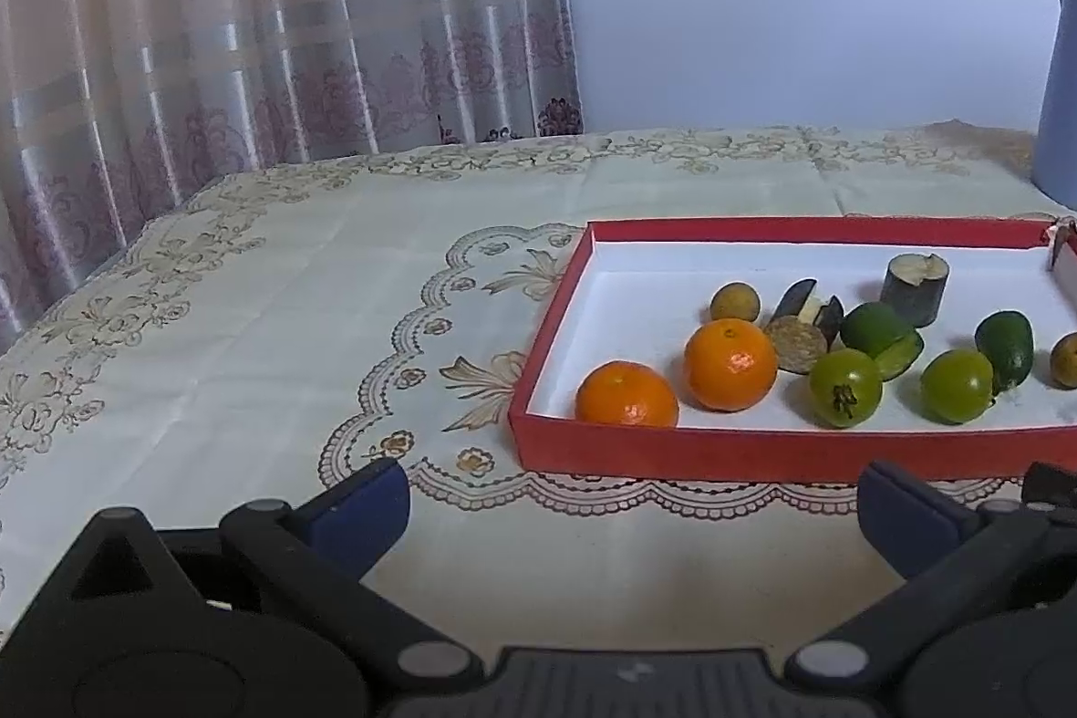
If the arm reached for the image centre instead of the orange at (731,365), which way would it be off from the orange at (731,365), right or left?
Left.

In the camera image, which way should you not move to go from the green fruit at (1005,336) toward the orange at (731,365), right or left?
Right.

